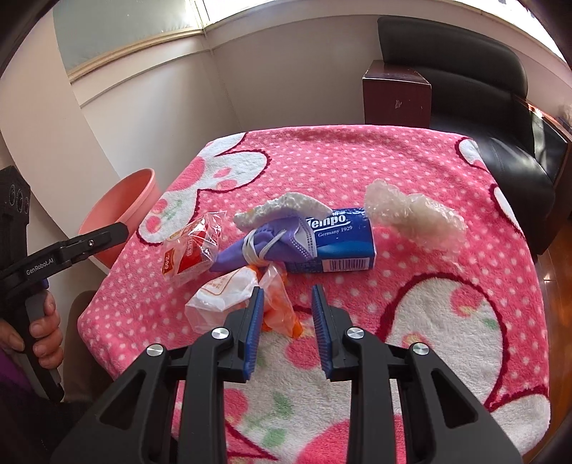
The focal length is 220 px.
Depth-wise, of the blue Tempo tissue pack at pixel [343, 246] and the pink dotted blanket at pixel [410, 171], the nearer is the blue Tempo tissue pack.
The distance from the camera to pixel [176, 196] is 0.32 metres.
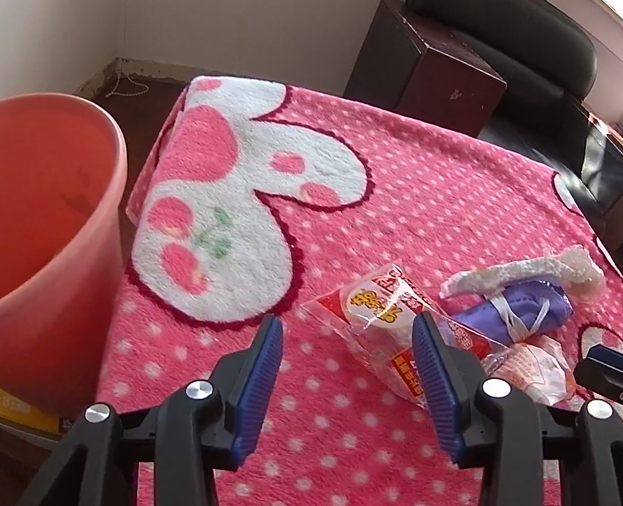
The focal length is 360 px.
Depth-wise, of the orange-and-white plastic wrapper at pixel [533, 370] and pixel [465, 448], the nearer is pixel [465, 448].
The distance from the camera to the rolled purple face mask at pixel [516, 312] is 0.20 metres.
